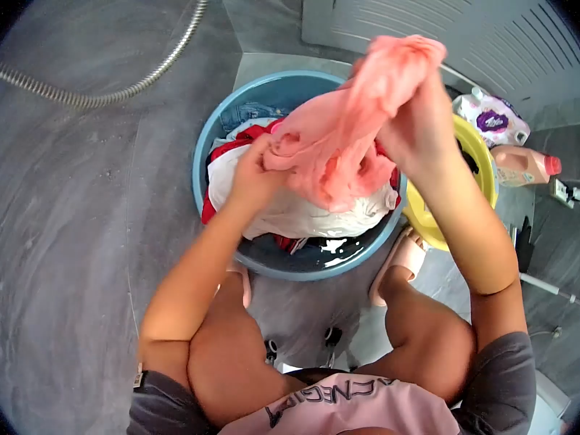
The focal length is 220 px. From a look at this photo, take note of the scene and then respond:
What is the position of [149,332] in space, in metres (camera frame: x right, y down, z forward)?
(-0.193, 0.154, 0.230)

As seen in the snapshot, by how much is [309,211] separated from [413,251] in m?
0.360

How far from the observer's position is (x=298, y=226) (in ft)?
1.475

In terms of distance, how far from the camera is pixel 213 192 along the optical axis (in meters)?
0.429

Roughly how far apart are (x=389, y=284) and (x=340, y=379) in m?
0.385

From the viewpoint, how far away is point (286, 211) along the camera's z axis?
1.428 ft

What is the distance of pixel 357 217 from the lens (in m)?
0.429

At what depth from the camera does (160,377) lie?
0.172 m

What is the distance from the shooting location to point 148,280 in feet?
1.068

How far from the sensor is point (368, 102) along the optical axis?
12.5 cm

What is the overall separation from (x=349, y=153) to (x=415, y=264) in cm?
49.8

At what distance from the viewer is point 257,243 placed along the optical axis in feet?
1.549

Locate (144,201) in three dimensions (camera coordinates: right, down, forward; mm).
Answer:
(-228, -27, 296)

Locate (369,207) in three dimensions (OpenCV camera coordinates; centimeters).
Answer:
(16.0, -2.0, 43.0)

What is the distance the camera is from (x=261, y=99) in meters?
0.434
